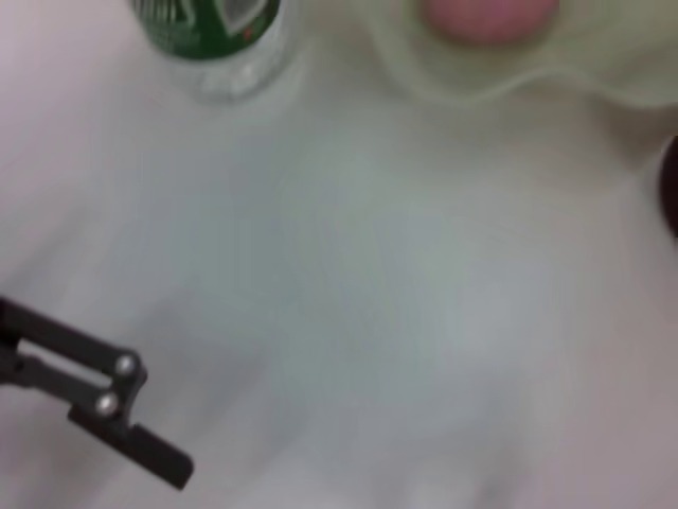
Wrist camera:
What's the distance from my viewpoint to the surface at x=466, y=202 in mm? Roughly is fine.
251 millimetres.
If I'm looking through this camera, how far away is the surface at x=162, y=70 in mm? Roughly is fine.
283 millimetres.
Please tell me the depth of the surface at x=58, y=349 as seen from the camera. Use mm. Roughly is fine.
142 millimetres.
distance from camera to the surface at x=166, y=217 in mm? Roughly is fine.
262 millimetres.
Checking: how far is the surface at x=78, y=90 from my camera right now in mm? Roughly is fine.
284 millimetres.
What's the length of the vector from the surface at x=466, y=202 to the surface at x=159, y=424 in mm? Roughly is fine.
143 millimetres.
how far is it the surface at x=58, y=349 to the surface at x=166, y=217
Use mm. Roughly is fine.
125 millimetres.
